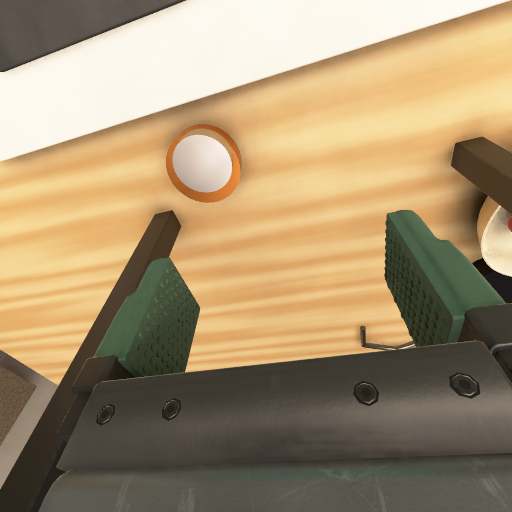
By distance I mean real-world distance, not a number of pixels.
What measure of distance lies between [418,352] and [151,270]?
10.4 cm

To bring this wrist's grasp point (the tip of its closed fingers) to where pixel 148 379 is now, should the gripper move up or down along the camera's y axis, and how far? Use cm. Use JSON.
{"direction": "down", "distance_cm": 2.7}

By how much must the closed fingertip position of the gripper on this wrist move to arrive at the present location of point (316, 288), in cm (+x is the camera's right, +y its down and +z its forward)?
(8.2, 4.5, 29.6)

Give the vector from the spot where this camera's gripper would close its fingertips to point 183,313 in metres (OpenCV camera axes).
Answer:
(-0.045, 0.021, -0.001)

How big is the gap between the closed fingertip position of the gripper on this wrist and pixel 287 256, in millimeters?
257

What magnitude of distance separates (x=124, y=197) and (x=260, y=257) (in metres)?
0.188

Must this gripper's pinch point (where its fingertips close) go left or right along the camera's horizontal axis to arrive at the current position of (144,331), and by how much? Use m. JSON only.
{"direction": "left", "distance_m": 0.051}

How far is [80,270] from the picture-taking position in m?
0.415

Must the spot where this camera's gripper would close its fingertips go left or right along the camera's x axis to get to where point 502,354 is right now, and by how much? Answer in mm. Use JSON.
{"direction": "right", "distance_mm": 43}

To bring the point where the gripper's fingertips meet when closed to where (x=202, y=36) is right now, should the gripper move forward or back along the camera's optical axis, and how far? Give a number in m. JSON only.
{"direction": "forward", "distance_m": 0.078}

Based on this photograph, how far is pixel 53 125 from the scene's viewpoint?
0.830ft

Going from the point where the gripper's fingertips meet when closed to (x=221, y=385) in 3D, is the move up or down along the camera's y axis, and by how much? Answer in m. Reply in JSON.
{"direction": "down", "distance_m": 0.025}

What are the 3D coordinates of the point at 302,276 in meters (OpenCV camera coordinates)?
(0.069, 0.030, 0.411)

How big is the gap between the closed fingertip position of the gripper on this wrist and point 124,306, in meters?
0.068

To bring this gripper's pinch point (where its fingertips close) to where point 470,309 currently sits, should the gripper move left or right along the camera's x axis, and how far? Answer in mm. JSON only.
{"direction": "right", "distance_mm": 42}

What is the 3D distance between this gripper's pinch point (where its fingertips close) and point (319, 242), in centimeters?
25.0

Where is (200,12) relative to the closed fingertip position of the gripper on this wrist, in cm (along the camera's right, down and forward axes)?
(-5.1, -18.1, 6.9)

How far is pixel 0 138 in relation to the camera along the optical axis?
262 mm

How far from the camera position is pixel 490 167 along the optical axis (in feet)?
0.773

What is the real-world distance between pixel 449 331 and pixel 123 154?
32.3 centimetres
